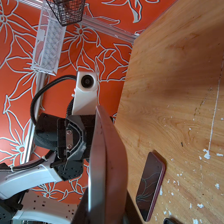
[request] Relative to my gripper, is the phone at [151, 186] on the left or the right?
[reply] right
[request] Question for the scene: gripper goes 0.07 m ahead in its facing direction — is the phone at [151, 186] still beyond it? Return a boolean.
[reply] true
